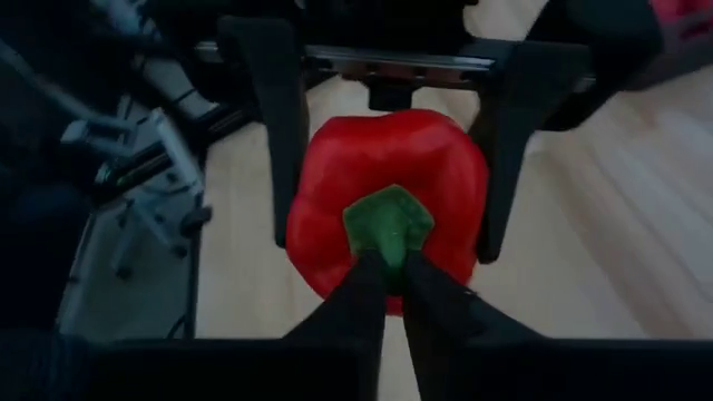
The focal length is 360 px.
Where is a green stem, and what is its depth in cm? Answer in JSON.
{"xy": [388, 223], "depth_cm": 11.1}
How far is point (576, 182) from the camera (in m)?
0.351
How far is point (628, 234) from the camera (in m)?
0.310
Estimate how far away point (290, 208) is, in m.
0.127
